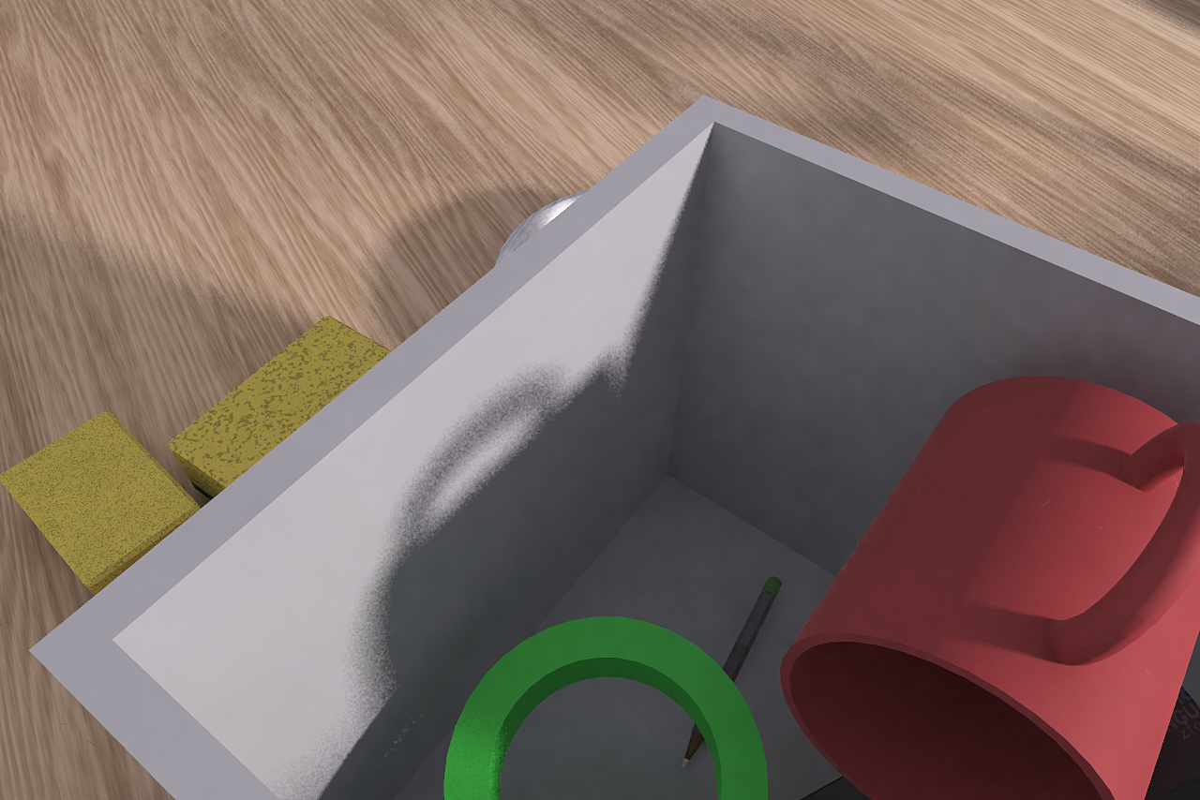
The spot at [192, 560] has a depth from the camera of 20 cm.
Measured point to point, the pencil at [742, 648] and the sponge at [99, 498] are 31 cm apart.
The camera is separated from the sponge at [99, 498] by 42 cm.
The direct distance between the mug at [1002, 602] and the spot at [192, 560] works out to 18 cm.
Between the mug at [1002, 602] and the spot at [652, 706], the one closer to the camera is the mug at [1002, 602].
